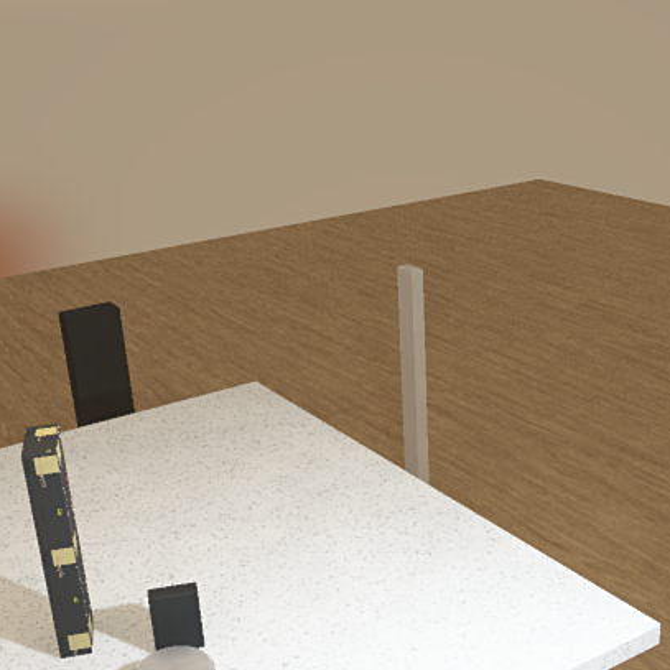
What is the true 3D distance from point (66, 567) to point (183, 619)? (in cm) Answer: 13.9 cm
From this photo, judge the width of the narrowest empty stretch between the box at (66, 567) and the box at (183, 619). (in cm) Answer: 6.9 cm
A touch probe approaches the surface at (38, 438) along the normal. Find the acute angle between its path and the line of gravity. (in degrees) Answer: 0°
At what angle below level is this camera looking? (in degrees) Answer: 19°
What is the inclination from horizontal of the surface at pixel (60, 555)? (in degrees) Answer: 90°
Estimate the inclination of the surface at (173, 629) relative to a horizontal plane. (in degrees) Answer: 90°
